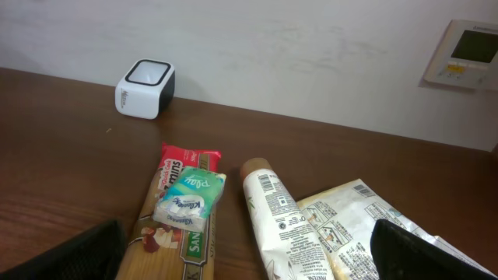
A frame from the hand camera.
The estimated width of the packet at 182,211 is 4.9 centimetres.
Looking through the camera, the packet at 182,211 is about 23.9 centimetres away.
